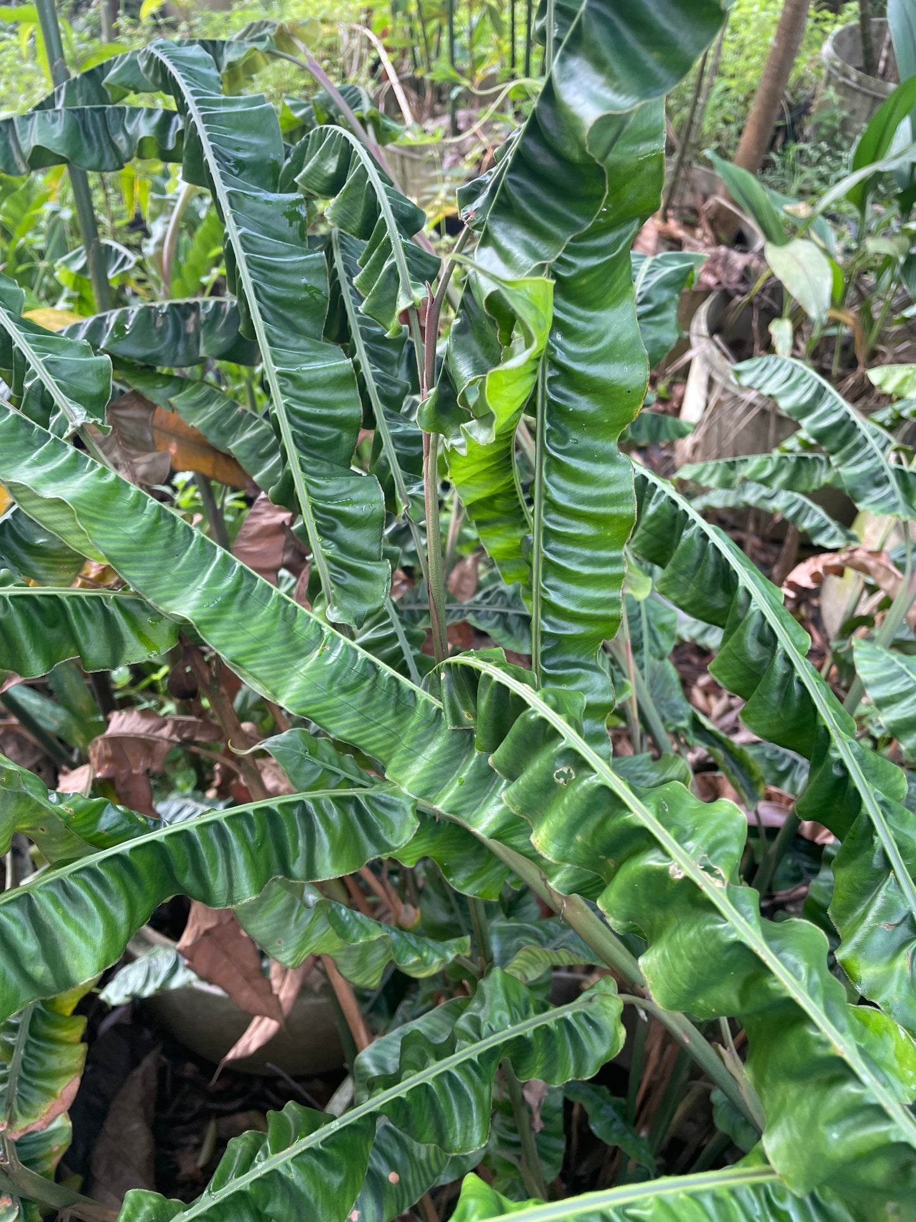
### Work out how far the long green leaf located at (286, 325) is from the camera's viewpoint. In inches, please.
28.1 inches.

